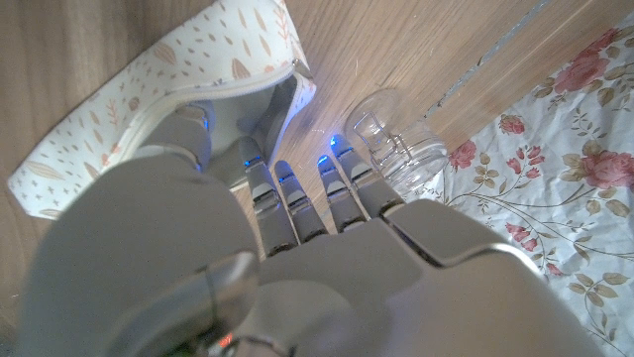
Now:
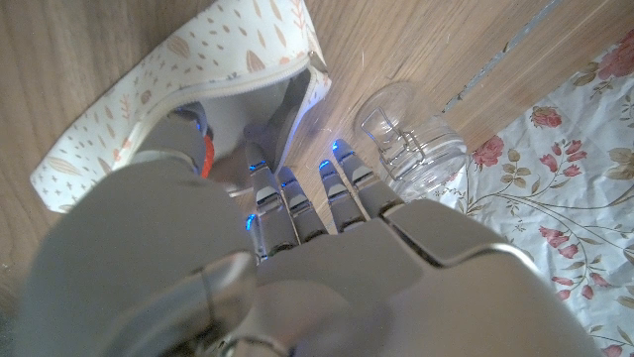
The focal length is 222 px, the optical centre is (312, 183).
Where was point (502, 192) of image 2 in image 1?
[474, 192]
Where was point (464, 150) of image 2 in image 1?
[444, 153]
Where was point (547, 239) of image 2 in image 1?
[512, 234]
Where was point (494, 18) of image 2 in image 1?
[471, 35]
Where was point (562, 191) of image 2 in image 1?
[524, 191]
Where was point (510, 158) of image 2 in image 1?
[481, 161]
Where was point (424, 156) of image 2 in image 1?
[411, 157]
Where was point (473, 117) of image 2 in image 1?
[450, 123]
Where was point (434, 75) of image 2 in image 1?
[418, 84]
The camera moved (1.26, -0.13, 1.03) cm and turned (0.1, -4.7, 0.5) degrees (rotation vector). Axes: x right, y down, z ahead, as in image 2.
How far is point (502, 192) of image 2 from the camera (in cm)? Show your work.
In image 1: (474, 192)
Lens distortion: small
With the camera's turn undone = (474, 192) rotated by (-0.1, 4.7, -0.5) degrees = (504, 191)
Parallax in x = 504 − 502 = 2 px, too small to triangulate
Estimated depth ≈ 44.7 cm
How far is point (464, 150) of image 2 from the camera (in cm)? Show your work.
In image 1: (444, 153)
Lens distortion: small
With the camera's turn undone = (444, 153) rotated by (-0.1, 4.7, -0.5) degrees = (470, 150)
Parallax in x = 470 − 464 = 6 px, too small to triangulate
Estimated depth ≈ 19.2 cm
